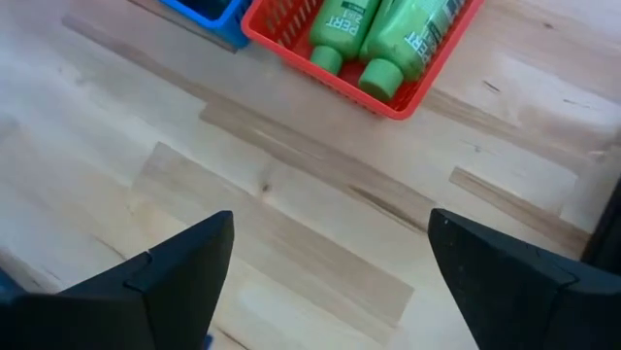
Is the gripper's left side, from the camera's view, the side facing the green bottle at (404,44)?
Options: no | yes
no

Seen from the wrist camera, should the robot steer its gripper left or right to approach the green bottle at (404,44)?
Options: left | right
right

